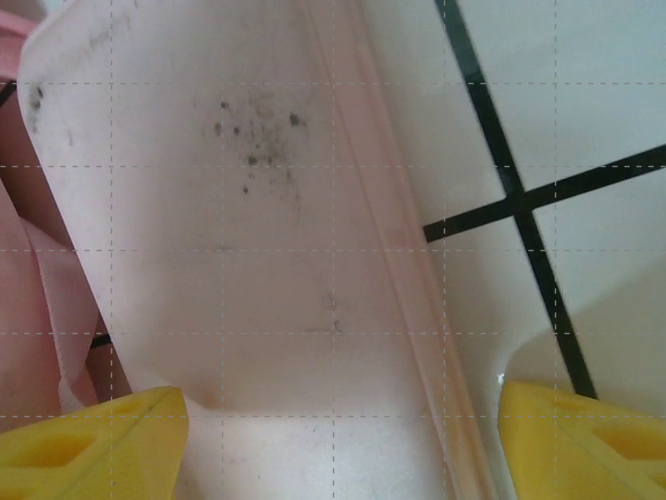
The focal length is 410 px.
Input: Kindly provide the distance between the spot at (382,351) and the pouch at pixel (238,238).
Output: The spot at (382,351) and the pouch at pixel (238,238) are 39 mm apart.
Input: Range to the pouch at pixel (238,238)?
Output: The pouch at pixel (238,238) sits 89 mm from the camera.
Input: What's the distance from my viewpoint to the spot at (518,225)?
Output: The camera's distance to the spot at (518,225) comes out to 84 mm.
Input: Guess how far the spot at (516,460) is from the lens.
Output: The spot at (516,460) lies at roughly 85 mm from the camera.
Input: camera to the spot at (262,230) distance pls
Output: The spot at (262,230) lies at roughly 87 mm from the camera.
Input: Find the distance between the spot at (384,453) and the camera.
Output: The depth at the spot at (384,453) is 88 mm.
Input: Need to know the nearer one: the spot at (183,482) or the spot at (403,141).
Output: In this photo, of the spot at (183,482) and the spot at (403,141), the one closer to the camera is the spot at (403,141).
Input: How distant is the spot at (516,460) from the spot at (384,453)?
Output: The actual distance between the spot at (384,453) and the spot at (516,460) is close to 27 mm.
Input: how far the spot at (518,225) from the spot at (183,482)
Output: Straight-line distance, the spot at (518,225) to the spot at (183,482): 111 mm.
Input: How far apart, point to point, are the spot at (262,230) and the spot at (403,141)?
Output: The straight-line distance between the spot at (262,230) and the spot at (403,141) is 36 mm.
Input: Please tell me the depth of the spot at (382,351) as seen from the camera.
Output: In camera coordinates, the spot at (382,351) has a depth of 84 mm.
